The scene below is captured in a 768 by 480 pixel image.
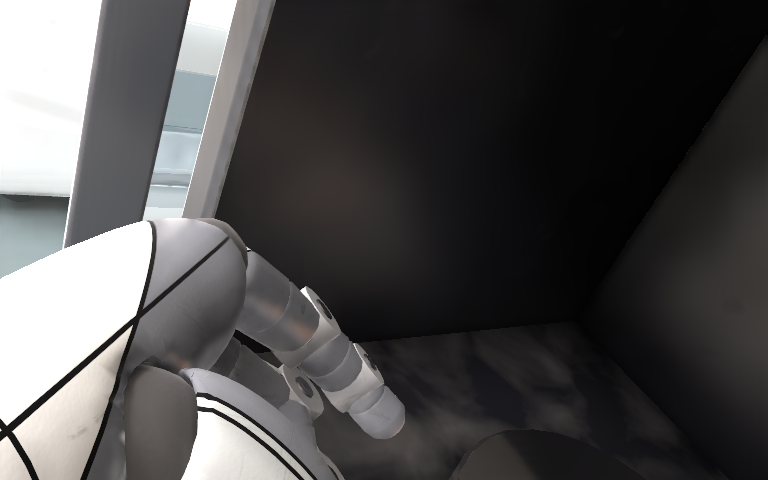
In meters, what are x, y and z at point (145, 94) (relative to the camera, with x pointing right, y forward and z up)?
(-0.079, 0.214, 0.048)

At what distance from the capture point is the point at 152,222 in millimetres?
121

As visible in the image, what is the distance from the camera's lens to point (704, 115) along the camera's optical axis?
0.357 meters

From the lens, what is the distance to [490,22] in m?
0.246

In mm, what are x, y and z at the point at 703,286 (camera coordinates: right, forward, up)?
(179, 363, -26)

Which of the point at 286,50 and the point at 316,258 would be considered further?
the point at 316,258

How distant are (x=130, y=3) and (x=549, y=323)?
0.314 metres

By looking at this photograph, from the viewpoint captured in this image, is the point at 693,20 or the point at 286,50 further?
the point at 693,20

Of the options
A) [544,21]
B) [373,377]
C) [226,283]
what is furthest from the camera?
[544,21]

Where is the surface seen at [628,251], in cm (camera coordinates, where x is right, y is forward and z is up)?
(15.1, 40.1, -0.7)

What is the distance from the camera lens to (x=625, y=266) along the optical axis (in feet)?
1.321

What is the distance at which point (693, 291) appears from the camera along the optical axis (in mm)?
368

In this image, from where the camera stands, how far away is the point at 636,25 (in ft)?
0.938

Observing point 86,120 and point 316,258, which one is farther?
point 316,258

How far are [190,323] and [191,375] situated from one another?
13 mm

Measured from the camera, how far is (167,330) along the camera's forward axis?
0.093 metres

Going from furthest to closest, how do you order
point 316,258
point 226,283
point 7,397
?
point 316,258 → point 226,283 → point 7,397

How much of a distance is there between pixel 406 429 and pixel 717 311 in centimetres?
19.0

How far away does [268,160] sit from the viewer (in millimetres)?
236

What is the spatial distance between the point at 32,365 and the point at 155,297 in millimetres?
27

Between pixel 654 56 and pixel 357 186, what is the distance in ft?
0.517

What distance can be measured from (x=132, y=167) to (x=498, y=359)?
22.5 centimetres

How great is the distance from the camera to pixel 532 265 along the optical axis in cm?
36.6
